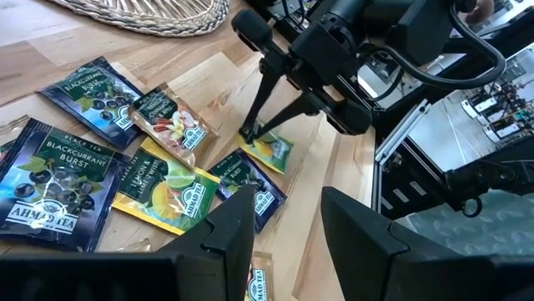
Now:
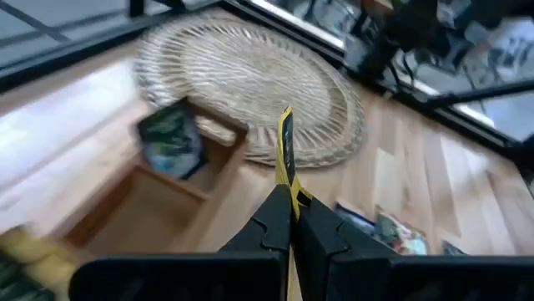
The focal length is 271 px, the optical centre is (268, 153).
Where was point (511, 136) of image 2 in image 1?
[380, 105]
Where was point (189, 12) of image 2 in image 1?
out of view
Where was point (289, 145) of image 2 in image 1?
moved
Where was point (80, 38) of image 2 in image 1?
out of view
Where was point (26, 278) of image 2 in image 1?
moved
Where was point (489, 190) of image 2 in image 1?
[332, 135]
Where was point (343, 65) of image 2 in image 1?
out of view
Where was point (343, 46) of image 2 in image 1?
out of view
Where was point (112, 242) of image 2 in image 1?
out of view
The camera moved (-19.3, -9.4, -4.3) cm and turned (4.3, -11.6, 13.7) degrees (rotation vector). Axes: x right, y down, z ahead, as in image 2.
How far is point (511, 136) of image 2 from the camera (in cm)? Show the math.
Same point in image 1: (380, 105)
Lens distortion: small
Corrected for the turn = (380, 105) rotated by (-4.3, 11.6, -13.7) degrees = (434, 87)
Disparity in x = 434 − 511 = -77 px
Pixels from centre = 434 − 268 = 166 px
Depth = (focal length × move right − pixels from centre × move ahead) / disparity = (271 × (-19.3) − 166 × (-4.3)) / (-77) = (-5230.3 − (-713.8)) / (-77) = -4516.5 / (-77) = 58.7 cm
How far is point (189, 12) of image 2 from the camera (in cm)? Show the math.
Same point in image 1: out of view, so can't triangulate
Depth ≈ 50.4 cm
